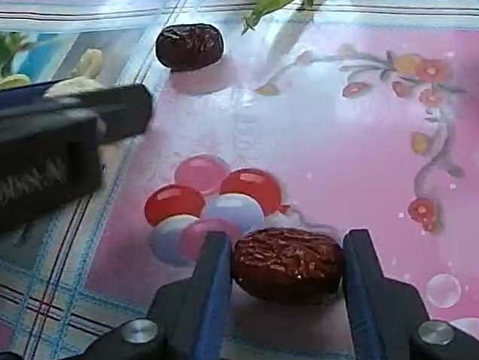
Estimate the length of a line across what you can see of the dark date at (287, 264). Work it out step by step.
Real size ≈ 1.9 cm
Opposite edges: (285, 303), (289, 228)
Apparent size = sqrt((289 - 285)^2 + (303 - 228)^2) = 75 px
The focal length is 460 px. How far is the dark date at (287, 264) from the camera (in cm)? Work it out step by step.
Distance from the camera = focal length * real size / apparent size = 460 * 1.9 / 75 = 11.7 cm
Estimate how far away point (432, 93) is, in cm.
14.9
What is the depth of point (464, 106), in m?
0.144
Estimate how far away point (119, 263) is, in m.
0.133
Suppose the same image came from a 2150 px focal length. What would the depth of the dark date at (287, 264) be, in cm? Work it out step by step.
Distance from the camera = focal length * real size / apparent size = 2150 * 1.9 / 75 = 54.5 cm
